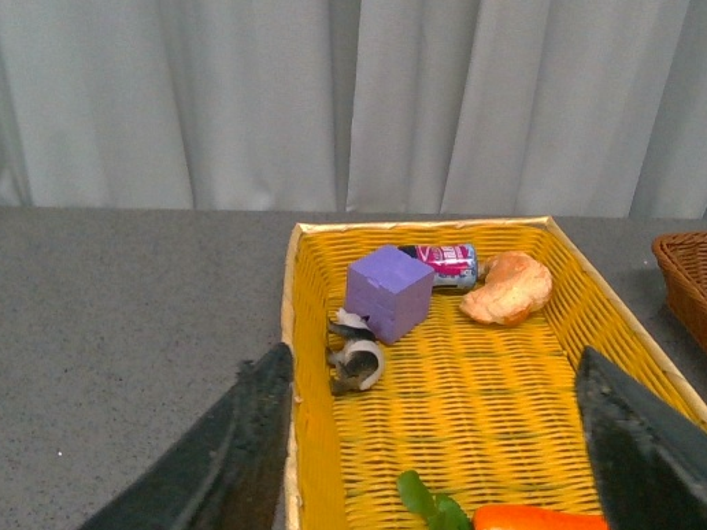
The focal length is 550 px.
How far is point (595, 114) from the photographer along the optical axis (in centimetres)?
66.1

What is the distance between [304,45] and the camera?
60.0 cm

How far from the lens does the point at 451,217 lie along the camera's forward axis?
28.67 inches

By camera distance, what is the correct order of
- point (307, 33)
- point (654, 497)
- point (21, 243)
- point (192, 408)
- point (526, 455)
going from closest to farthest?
point (654, 497) → point (526, 455) → point (192, 408) → point (307, 33) → point (21, 243)

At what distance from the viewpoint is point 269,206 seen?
729mm

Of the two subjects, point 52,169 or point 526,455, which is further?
point 52,169

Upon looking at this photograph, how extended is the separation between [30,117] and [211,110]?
0.681 ft

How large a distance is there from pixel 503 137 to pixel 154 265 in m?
0.439

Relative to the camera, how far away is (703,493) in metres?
0.064

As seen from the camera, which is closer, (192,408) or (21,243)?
(192,408)

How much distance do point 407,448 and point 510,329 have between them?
0.176 metres

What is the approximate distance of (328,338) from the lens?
49.3 cm

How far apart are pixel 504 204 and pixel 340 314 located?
354 mm

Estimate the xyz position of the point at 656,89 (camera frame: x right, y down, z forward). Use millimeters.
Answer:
(371, -215, 648)

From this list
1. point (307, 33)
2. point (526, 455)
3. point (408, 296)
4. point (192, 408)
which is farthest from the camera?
point (307, 33)

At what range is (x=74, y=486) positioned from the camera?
38.4cm

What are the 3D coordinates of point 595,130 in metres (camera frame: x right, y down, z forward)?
(0.305, -0.170, 0.674)

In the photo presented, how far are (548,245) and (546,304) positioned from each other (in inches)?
2.74

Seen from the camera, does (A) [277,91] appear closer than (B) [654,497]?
No

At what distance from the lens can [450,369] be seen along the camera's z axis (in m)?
0.479

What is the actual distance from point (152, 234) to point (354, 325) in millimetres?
326

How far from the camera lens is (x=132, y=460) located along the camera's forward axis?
0.402m

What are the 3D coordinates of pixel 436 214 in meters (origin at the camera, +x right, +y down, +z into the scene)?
(0.113, -0.069, 0.737)
